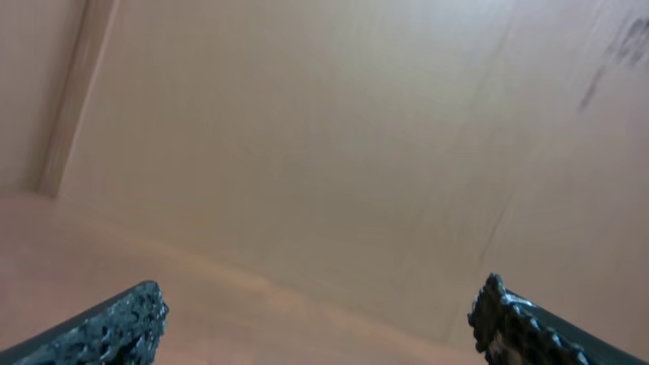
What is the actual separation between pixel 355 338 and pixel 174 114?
523 millimetres

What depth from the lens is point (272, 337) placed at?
0.488 meters

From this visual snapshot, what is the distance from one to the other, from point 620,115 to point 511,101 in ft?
0.658

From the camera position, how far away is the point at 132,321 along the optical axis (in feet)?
0.264

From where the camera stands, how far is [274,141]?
620 mm

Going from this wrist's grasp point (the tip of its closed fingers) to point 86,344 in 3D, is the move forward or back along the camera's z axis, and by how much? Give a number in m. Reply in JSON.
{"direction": "back", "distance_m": 0.029}

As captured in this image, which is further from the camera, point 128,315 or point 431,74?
point 431,74

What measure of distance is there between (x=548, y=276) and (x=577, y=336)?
711mm

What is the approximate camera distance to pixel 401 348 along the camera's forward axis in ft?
1.902

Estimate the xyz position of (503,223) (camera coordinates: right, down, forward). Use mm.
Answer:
(341, 78, 629)

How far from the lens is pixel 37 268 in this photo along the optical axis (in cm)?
45.1

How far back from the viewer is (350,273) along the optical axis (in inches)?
25.54

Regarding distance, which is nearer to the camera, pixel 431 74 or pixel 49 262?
pixel 49 262

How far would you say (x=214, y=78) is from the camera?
61.0 centimetres

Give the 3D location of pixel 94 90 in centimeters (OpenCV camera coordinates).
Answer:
(-44.0, -17.6, 62.2)

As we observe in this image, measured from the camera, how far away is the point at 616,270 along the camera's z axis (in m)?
0.635

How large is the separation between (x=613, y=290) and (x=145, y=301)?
845mm

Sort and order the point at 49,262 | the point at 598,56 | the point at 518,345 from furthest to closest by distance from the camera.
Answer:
the point at 598,56 > the point at 49,262 > the point at 518,345

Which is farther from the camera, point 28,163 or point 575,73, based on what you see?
point 28,163

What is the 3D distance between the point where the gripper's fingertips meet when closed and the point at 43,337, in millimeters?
62

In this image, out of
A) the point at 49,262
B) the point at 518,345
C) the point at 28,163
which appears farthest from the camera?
the point at 28,163

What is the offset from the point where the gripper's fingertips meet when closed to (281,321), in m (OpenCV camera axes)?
(-0.071, 0.191, 0.437)

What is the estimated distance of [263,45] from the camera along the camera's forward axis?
59.9 centimetres

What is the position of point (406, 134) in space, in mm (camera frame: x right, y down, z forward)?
(149, -90, 612)

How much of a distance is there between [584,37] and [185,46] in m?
0.722

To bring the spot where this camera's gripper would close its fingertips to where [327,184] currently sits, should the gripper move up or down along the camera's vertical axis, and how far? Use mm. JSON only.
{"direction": "up", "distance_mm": 32}

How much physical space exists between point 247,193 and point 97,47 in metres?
0.390
